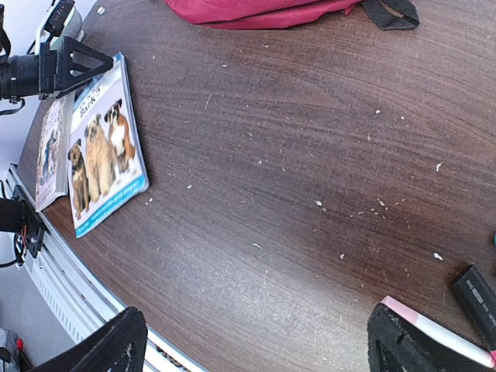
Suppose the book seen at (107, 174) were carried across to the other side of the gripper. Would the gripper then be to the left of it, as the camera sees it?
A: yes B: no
A
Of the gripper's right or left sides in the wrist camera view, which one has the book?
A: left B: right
A
